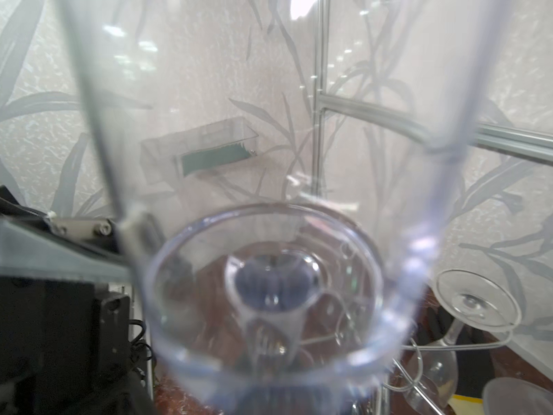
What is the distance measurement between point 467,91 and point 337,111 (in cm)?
35.8

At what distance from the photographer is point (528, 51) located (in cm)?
39.2

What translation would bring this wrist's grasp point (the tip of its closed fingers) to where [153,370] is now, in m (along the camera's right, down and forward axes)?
(-0.292, 0.315, 0.453)

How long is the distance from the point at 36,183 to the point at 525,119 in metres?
1.009

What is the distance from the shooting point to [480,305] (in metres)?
0.239

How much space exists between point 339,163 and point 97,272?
756mm

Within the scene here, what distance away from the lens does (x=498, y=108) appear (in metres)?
0.444

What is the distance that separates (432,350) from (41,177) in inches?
32.32

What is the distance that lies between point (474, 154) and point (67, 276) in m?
0.658

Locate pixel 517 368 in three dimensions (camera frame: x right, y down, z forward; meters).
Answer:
(0.480, 0.300, 0.475)

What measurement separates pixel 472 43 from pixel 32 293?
0.705 m

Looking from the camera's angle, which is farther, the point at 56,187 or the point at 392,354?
the point at 56,187

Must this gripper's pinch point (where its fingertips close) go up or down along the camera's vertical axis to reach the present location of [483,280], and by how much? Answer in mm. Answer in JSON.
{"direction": "down", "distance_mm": 22}

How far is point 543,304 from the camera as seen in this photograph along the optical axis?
470 millimetres

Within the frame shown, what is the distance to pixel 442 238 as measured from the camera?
61.8cm

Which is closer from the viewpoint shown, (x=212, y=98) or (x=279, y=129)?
(x=212, y=98)

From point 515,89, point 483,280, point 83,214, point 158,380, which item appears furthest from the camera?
point 83,214

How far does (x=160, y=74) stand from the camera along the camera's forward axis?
55.1cm

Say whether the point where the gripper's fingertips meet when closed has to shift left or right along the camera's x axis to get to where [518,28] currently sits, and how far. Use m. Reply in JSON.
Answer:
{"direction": "right", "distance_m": 0.399}

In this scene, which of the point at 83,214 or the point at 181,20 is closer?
the point at 181,20

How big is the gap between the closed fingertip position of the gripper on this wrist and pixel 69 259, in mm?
89

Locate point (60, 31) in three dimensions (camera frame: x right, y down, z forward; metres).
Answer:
(-0.426, -0.326, 0.450)

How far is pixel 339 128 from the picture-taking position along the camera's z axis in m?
0.819

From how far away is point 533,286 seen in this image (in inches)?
18.80

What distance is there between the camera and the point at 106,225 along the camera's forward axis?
133 millimetres

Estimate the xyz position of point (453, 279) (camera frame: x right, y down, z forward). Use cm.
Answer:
(19.4, 7.4, 26.1)

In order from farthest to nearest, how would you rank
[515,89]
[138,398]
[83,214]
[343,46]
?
[343,46]
[83,214]
[515,89]
[138,398]
